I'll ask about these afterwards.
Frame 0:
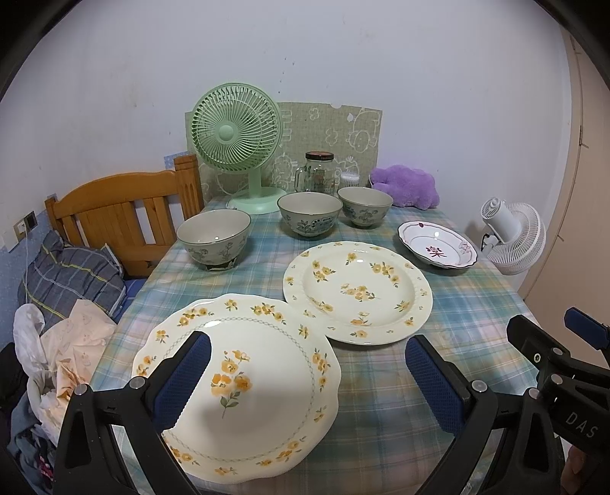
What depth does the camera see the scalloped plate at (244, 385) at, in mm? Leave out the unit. 209
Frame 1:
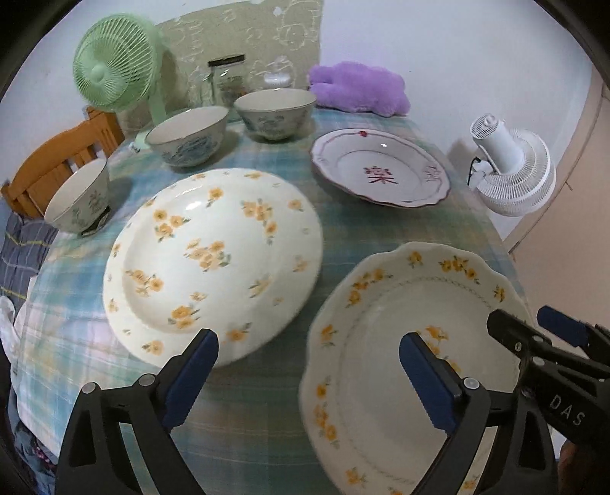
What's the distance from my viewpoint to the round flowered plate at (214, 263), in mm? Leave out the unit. 196
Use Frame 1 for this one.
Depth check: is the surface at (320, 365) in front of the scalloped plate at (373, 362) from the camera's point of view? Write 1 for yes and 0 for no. 1
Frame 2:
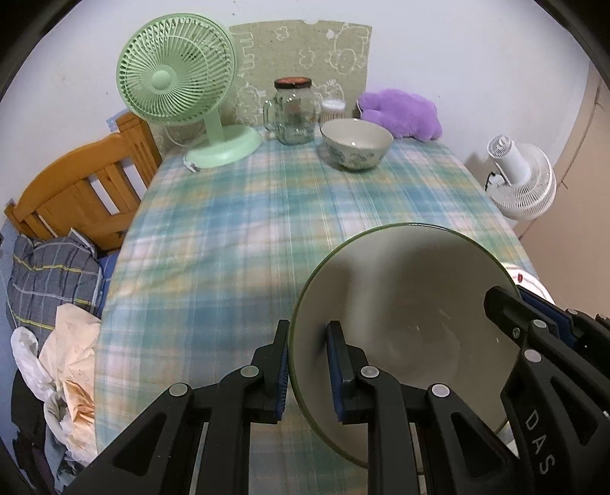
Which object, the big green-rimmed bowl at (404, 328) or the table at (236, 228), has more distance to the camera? table
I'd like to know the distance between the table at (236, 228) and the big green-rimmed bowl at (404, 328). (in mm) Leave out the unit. 250
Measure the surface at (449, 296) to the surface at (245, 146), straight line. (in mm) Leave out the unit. 439
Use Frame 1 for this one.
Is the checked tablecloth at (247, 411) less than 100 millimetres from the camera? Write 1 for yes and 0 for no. 0
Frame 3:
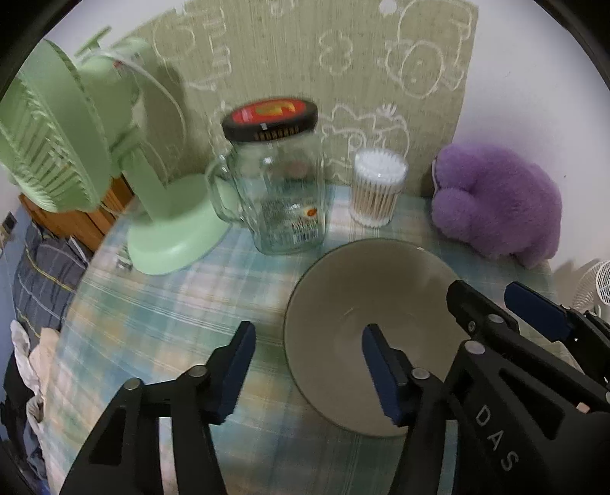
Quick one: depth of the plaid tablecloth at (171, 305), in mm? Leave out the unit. 210
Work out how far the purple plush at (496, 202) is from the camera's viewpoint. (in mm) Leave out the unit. 183
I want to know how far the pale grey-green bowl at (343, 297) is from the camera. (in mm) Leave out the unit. 156
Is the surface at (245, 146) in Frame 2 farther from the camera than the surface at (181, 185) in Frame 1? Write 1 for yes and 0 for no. 1
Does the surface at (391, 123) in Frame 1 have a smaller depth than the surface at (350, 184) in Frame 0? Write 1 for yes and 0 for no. 1
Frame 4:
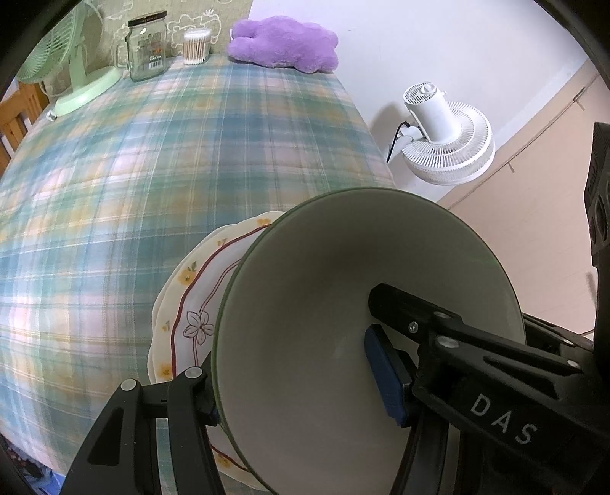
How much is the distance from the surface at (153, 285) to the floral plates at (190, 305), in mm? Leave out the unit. 70
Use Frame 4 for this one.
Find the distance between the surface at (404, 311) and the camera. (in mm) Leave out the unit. 93
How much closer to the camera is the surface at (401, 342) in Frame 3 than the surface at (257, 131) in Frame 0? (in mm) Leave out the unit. 247
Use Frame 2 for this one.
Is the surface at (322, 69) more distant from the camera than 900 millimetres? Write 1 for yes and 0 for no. 0
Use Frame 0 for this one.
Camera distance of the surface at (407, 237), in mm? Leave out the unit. 444
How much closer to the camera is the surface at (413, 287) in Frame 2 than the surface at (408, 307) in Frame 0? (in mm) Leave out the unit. 143
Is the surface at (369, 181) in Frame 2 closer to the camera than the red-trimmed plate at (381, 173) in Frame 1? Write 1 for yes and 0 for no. 0
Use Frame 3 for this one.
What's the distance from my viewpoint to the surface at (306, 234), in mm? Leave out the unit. 210
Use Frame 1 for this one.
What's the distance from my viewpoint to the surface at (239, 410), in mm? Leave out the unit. 137
